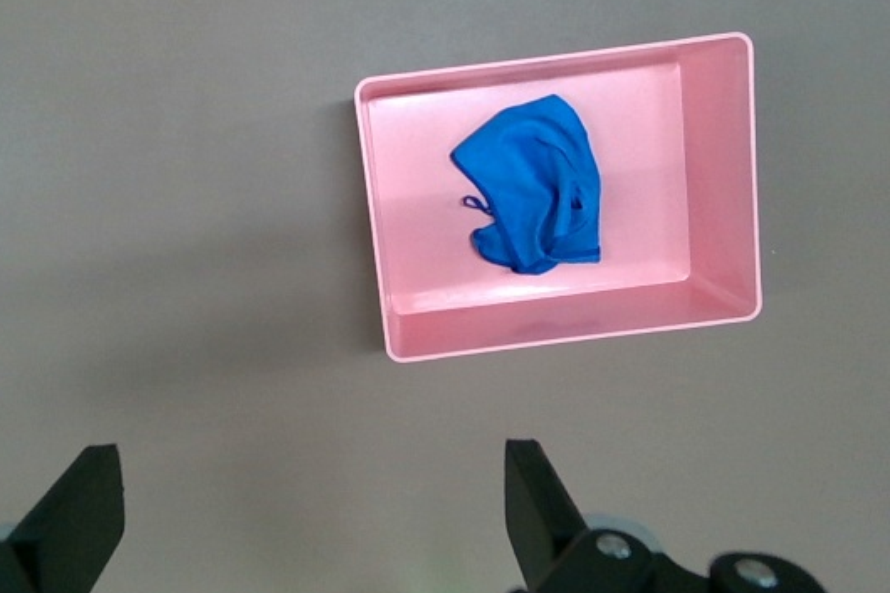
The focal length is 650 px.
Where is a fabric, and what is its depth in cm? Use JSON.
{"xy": [529, 163], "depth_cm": 60.5}
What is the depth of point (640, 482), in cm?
67.7
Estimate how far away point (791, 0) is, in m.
0.595
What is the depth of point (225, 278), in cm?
64.7
